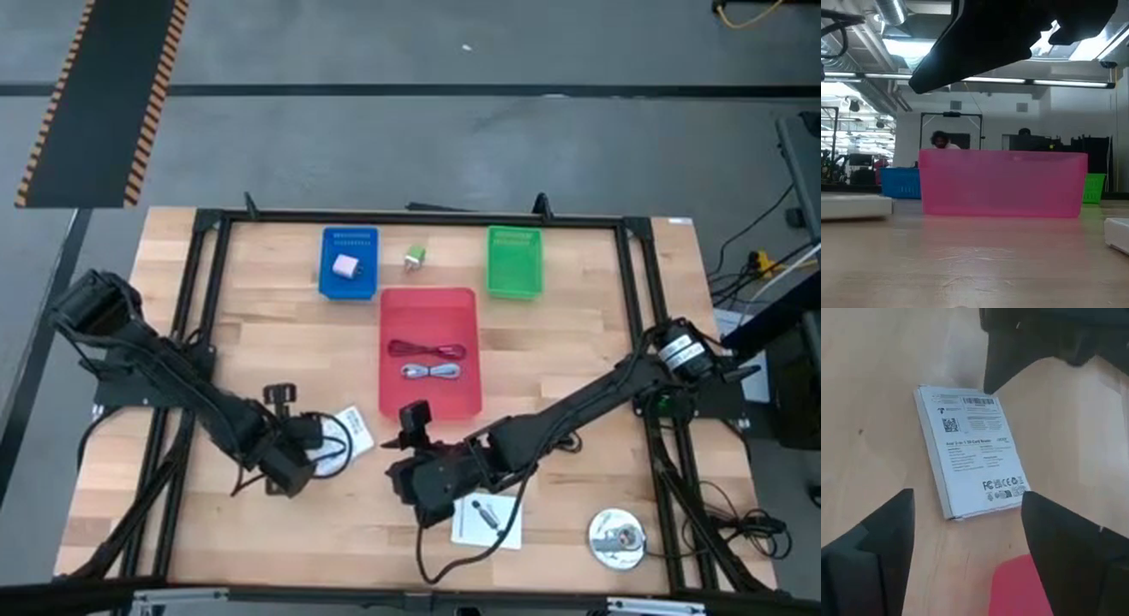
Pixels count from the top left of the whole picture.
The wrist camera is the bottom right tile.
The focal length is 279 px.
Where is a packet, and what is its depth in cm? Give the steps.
Pixel: (969, 448)
Endpoints: (958, 389), (989, 512)
Size in pixels = sqrt((989 - 958)^2 + (512 - 389)^2) = 127 px
Actual size ≈ 11.3 cm
Distance from the camera = focal length * actual size / size in pixels = 279 * 11.3 / 127 = 24.8 cm
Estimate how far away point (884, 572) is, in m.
0.061
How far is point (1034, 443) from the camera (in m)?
0.297
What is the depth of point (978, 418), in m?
0.252
